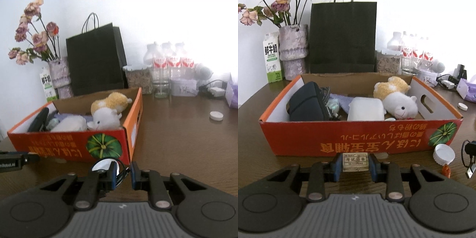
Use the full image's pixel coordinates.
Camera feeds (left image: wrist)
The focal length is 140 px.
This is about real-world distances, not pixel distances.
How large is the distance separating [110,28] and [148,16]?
20.6 cm

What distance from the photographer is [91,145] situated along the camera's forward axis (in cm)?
21.0

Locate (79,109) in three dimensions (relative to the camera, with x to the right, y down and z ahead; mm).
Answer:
(-136, -34, 460)

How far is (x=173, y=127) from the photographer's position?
299 mm

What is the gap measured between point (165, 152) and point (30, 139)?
0.912ft

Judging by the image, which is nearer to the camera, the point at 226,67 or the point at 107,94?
the point at 107,94

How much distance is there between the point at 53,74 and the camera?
24.40 inches

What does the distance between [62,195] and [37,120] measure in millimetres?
318

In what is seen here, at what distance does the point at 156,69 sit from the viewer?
0.53m

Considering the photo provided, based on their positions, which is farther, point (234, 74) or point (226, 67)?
point (226, 67)

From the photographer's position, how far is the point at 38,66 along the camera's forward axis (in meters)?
0.76

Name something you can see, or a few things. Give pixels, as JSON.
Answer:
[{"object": "thin black cable", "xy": [121, 173]}]

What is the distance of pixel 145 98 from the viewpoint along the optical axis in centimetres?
51.6

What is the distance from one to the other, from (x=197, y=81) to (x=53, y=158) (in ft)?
1.95

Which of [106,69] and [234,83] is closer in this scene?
[234,83]

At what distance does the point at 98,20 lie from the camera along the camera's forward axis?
1.812 ft

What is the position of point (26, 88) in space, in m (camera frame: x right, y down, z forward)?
(-0.731, -0.254, 0.876)

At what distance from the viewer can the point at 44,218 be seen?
0.04 metres
